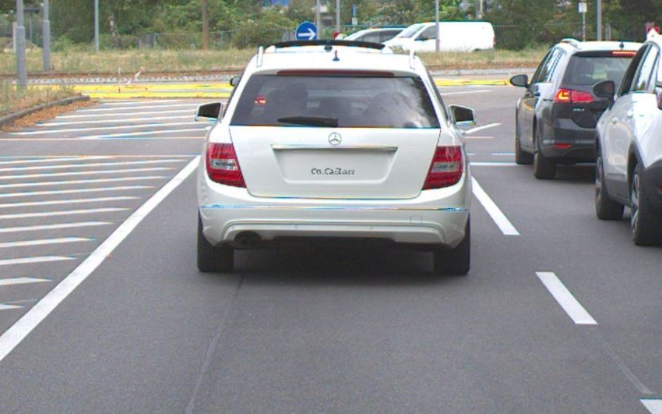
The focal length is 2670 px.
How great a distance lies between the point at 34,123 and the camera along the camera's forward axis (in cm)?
3733

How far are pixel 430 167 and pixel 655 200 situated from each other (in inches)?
168

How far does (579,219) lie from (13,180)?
22.6 feet

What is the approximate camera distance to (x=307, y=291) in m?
16.3

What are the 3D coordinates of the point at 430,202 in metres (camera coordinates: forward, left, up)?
(16.35, -0.61, 0.03)

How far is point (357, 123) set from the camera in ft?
53.8

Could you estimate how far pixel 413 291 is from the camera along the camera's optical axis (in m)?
16.4

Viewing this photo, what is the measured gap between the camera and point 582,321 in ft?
48.5

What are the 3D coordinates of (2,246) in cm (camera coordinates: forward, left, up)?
(1906, 234, -28)

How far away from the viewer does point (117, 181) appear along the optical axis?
26.8 meters

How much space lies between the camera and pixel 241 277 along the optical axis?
55.3 ft

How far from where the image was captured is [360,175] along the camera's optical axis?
16.3 meters

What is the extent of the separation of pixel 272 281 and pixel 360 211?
30.6 inches

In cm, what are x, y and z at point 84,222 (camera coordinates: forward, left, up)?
(2150, 198, -12)

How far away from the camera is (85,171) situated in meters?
28.0
